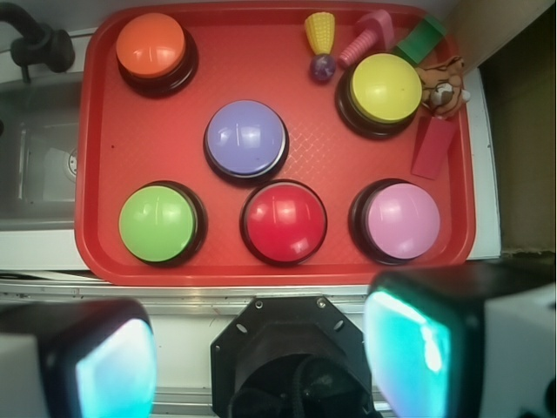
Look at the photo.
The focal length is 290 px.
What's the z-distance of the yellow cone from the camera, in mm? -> ~287 millimetres
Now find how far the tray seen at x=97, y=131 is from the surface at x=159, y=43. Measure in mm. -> ~114 millimetres
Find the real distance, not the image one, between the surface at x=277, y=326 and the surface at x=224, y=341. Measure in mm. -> ~55 millimetres
